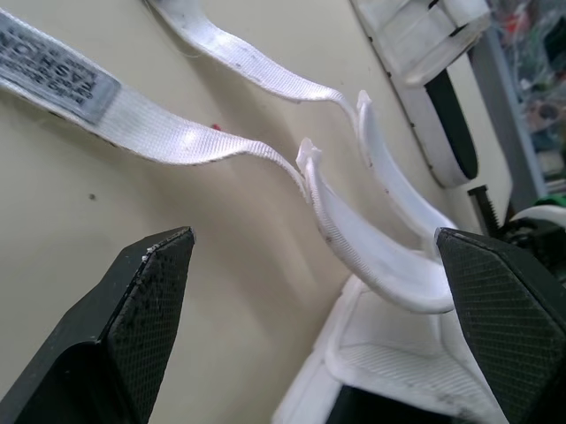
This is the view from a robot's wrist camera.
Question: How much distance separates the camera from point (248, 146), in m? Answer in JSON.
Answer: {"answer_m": 0.124}

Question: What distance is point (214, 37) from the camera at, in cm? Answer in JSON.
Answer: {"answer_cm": 14.1}

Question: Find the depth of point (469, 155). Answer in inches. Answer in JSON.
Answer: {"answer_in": 13.4}

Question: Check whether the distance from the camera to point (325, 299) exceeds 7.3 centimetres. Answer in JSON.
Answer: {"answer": true}

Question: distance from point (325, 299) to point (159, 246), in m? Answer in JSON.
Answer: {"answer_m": 0.103}

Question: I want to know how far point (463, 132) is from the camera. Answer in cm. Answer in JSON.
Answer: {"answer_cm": 34.5}

